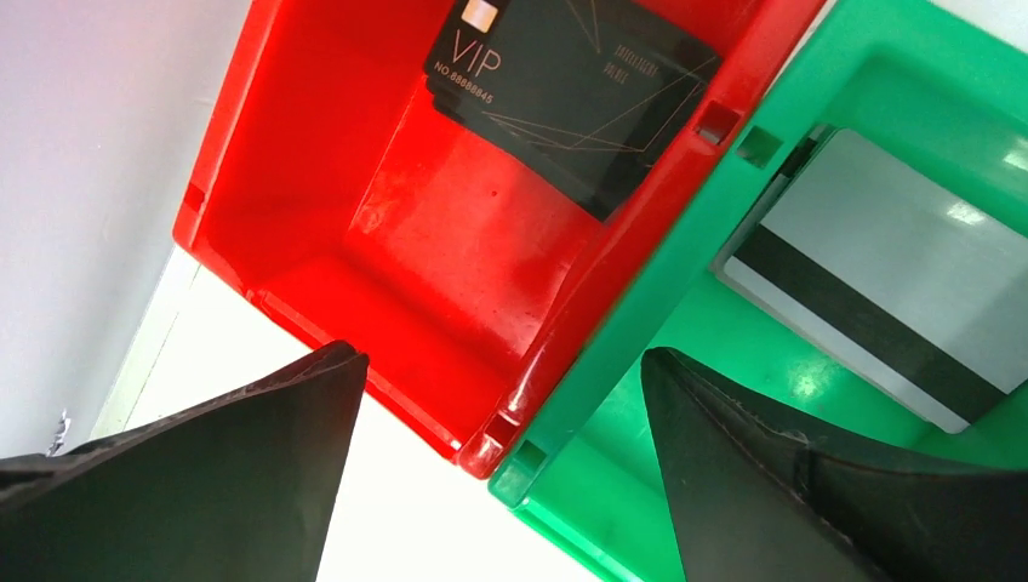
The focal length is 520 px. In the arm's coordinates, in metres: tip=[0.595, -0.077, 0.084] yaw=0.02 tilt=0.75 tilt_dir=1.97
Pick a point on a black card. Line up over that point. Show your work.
Black card: pixel (572, 78)
Going straight down, the gripper lands at: (554, 307)
Gap right in the image ≈ 0.008 m
Gap up in the image ≈ 0.082 m
Image right, in the arm's axes = (cos(yaw), sin(yaw)) = (cos(0.02), sin(0.02)) = (1.000, 0.020)
Image up, in the arm's axes = (-sin(yaw), cos(yaw)) = (-0.020, 1.000)
Move = gap right · image right + gap up · image up = 0.008 · (1.000, 0.020) + 0.082 · (-0.020, 1.000) = (0.006, 0.082) m
New position = tip + move = (0.595, -0.077) + (0.006, 0.082) = (0.601, 0.005) m
Distance to move = √(0.006² + 0.082²) = 0.082 m
Lined up before moving (within 0.02 m)? 0.082 ≥ 0.02, so no
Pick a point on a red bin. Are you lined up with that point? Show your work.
Red bin: pixel (383, 230)
Going straight down, the gripper lands at: (554, 307)
Gap right in the image ≈ -0.076 m
Gap up in the image ≈ 0.028 m
Image right, in the arm's axes = (cos(yaw), sin(yaw)) = (cos(0.02), sin(0.02)) = (1.000, 0.020)
Image up, in the arm's axes = (-sin(yaw), cos(yaw)) = (-0.020, 1.000)
Move = gap right · image right + gap up · image up = -0.076 · (1.000, 0.020) + 0.028 · (-0.020, 1.000) = (-0.077, 0.026) m
New position = tip + move = (0.595, -0.077) + (-0.077, 0.026) = (0.518, -0.051) m
Distance to move = √((-0.077)² + 0.026²) = 0.081 m
Lined up (within 0.02 m)? 0.081 ≥ 0.02, so no
